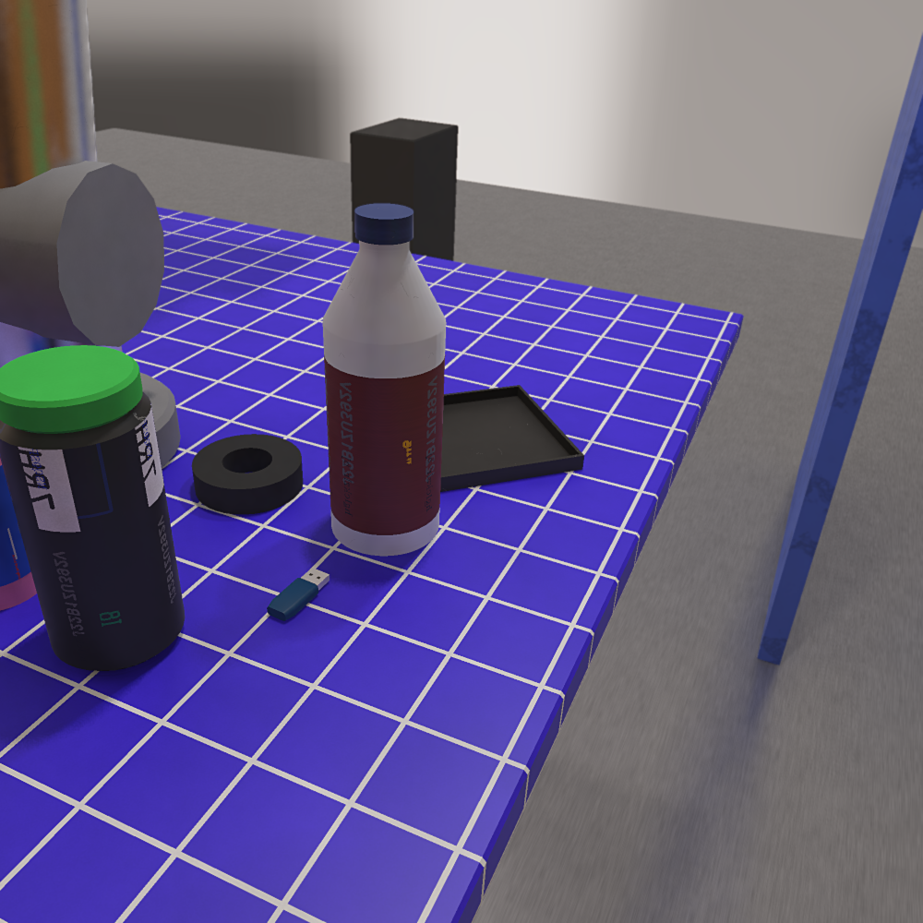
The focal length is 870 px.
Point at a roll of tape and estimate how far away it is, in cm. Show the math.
Position in the image: (247, 486)
Opposite edges: (194, 479), (302, 469)
Size in pixels = sqrt((302 - 194)^2 + (479 - 469)^2) = 108 px
True size ≈ 6.7 cm
Depth = focal length * true size / size in pixels = 870 * 6.7 / 108 = 54.0 cm
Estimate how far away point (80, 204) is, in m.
0.475
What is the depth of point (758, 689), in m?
1.703
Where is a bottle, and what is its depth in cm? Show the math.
Position in the image: (384, 391)
Opposite edges: (384, 203), (384, 555)
Size in pixels = 555 - 203 = 352 px
True size ≈ 19.9 cm
Depth = focal length * true size / size in pixels = 870 * 19.9 / 352 = 49.2 cm
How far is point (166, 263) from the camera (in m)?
0.943
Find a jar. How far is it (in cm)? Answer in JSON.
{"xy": [90, 504], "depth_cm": 37.0}
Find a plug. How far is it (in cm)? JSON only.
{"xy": [297, 594], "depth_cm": 46.8}
